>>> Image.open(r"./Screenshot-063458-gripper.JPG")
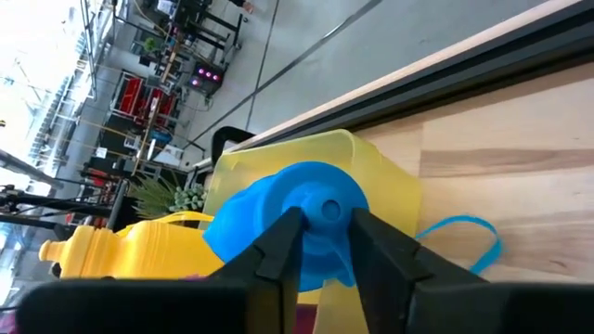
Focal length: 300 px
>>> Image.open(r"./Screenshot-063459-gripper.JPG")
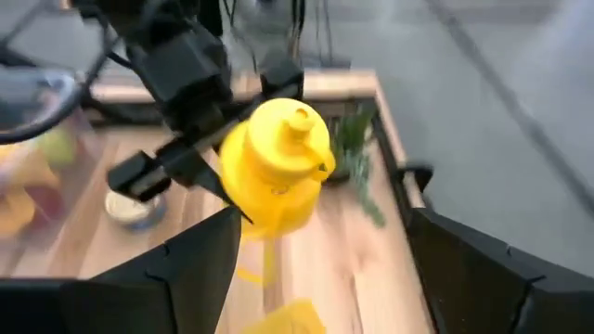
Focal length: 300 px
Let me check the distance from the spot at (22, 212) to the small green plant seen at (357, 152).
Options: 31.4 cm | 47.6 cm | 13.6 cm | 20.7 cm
47.6 cm
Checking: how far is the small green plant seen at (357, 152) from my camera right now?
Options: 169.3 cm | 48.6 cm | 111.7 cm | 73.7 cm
48.6 cm
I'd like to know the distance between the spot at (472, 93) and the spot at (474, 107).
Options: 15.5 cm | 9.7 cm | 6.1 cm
15.5 cm
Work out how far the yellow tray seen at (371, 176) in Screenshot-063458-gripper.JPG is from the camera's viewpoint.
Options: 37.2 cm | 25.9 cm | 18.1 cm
18.1 cm
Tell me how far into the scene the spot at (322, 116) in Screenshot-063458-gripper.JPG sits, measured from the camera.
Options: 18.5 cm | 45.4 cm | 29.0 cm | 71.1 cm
29.0 cm
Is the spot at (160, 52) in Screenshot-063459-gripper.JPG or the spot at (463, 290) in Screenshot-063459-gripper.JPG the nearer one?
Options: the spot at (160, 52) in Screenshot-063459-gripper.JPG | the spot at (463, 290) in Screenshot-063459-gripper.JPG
the spot at (463, 290) in Screenshot-063459-gripper.JPG
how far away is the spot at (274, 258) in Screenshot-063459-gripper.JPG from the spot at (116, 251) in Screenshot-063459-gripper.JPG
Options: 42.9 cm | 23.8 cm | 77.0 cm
23.8 cm
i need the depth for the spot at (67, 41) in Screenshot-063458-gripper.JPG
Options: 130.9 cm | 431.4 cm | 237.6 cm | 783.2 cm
431.4 cm
